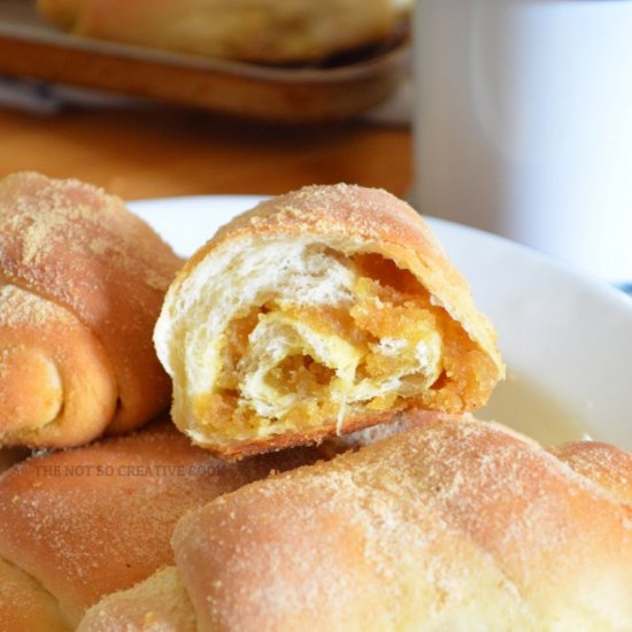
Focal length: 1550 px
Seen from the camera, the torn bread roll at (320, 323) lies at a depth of 0.292 metres.
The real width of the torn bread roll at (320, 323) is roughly 0.060 metres.
